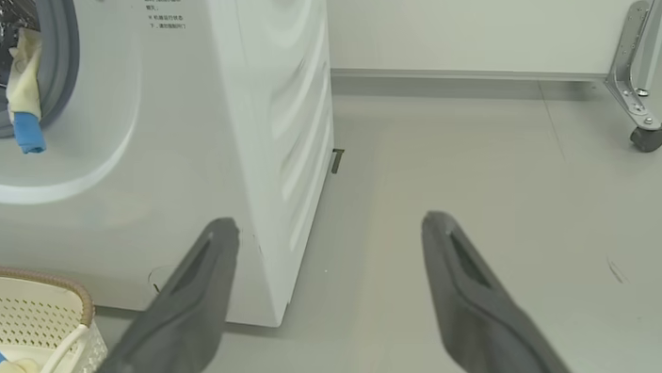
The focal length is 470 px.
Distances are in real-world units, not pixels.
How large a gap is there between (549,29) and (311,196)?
616 millimetres

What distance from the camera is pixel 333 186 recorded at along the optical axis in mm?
862

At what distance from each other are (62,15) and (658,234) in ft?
2.806

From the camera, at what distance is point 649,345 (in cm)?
59.9

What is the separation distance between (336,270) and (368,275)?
5.0 centimetres

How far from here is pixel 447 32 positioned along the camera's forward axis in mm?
960

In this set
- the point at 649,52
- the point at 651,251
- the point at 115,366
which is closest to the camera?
the point at 115,366

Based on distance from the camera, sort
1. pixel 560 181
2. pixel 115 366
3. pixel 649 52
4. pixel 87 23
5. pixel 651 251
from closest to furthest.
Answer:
pixel 115 366 < pixel 87 23 < pixel 651 251 < pixel 560 181 < pixel 649 52

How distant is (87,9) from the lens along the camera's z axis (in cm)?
38.4

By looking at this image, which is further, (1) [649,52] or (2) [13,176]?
(1) [649,52]

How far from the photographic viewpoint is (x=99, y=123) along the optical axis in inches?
18.10

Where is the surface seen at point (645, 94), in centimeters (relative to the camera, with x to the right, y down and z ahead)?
(66.0, -19.1, 95.4)

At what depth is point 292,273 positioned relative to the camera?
655mm

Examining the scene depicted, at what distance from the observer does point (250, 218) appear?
48.8 centimetres

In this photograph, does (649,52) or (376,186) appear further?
(649,52)

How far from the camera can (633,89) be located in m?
0.948

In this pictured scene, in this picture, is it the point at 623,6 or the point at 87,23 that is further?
the point at 623,6

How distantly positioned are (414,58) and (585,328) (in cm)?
62.3

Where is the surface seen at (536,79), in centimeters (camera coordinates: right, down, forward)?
(45.8, -23.5, 101.7)

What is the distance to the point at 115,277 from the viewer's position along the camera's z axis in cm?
60.7

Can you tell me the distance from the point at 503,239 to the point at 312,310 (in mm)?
323

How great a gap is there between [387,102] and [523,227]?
43.2 cm

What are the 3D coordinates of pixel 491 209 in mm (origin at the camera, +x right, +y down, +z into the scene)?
(277, 41, 798)
